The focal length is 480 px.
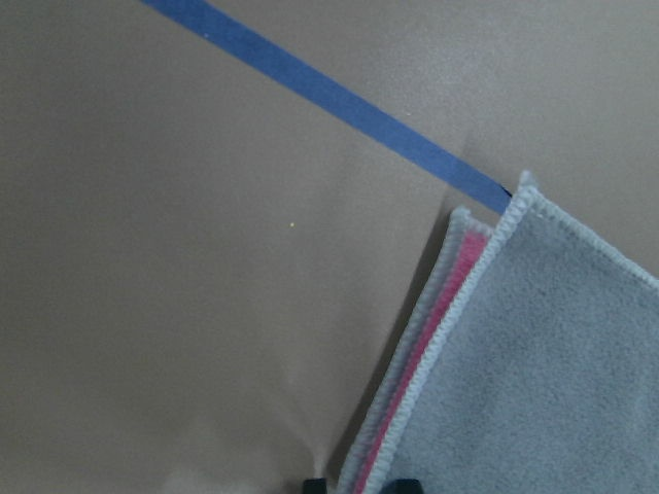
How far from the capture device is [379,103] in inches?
6.45

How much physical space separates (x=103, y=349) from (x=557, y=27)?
20.1 cm

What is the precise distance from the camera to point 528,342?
7.07 inches

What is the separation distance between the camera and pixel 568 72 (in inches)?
7.51

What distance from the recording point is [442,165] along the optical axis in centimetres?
17.3

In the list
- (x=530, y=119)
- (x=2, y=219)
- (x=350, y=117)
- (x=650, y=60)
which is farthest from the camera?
(x=650, y=60)

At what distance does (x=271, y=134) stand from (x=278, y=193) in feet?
0.062

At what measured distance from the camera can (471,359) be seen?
6.80 inches

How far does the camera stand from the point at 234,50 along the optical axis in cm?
14.8

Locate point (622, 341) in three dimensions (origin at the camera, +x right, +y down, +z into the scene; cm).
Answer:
(11.9, 3.7, 19.3)

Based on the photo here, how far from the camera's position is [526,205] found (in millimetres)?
176

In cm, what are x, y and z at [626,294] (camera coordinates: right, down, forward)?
(12.0, 1.9, 19.3)

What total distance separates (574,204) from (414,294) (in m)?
0.080

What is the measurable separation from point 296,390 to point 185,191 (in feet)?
0.239

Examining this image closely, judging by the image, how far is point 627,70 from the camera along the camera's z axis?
0.201 metres

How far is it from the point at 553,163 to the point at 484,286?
0.060m

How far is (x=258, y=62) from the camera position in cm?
15.0

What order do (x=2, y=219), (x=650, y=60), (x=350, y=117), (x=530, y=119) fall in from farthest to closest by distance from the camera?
(x=650, y=60)
(x=530, y=119)
(x=350, y=117)
(x=2, y=219)

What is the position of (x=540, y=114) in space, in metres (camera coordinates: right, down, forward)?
(0.082, -0.052, 0.186)

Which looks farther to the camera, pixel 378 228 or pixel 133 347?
pixel 378 228

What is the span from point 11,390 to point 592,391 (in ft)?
0.662

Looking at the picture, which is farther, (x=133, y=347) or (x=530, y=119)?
(x=530, y=119)
